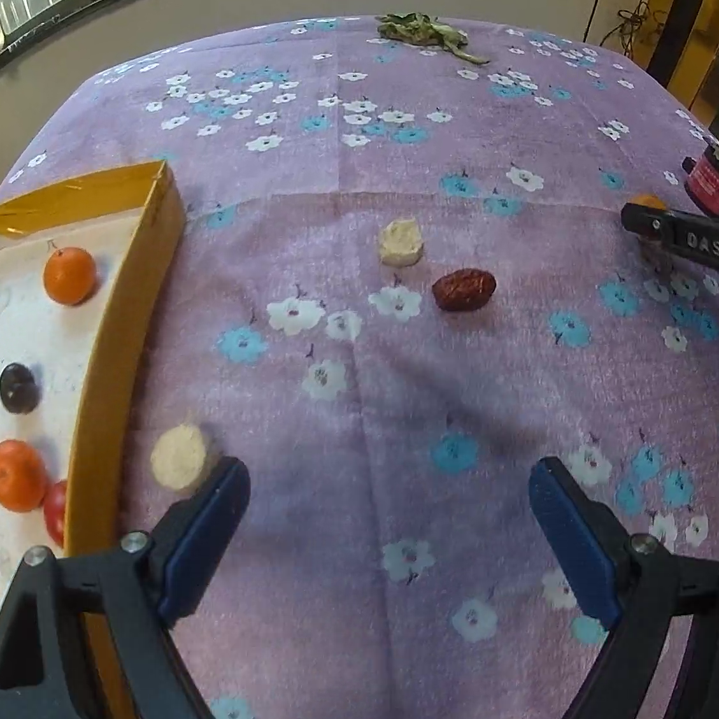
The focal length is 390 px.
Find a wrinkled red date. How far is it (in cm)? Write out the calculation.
Pixel: (465, 290)
Endpoints: (432, 290), (494, 290)
Span in pixels = 494 − 432 = 62 px
Physical span ≈ 3.0 cm
Depth = focal length × physical span / span in pixels = 390 × 3.0 / 62 = 18.9 cm
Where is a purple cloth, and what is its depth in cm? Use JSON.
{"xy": [388, 594], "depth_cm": 12.9}
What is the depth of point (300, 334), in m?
0.176
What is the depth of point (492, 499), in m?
0.147
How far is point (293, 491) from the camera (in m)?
0.146
